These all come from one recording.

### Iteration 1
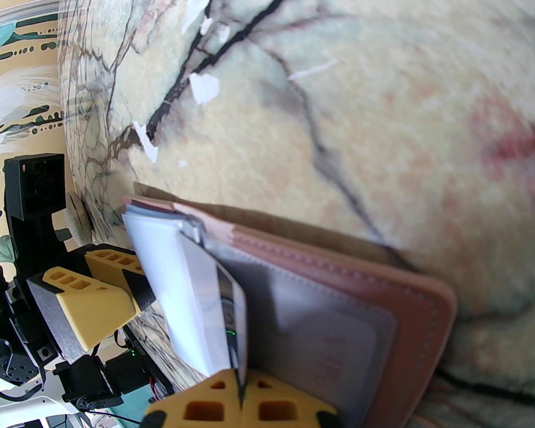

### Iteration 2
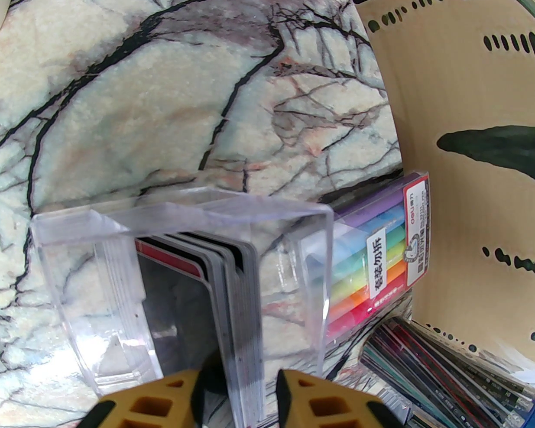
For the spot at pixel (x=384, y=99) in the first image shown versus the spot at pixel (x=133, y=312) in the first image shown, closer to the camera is the spot at pixel (x=384, y=99) in the first image shown.
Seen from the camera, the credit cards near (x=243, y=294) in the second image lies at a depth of 9.0 cm.
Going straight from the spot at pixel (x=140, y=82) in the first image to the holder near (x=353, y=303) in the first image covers 12.1 cm.
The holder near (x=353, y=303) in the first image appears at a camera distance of 5.8 cm.
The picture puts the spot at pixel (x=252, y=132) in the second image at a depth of 14.8 cm.
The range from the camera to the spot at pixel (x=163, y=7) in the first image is 8.1 cm.
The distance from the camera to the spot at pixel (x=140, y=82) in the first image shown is 11.2 cm.
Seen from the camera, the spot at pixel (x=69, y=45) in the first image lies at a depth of 26.4 cm.
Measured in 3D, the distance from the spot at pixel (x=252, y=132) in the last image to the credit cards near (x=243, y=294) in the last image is 9.0 cm.
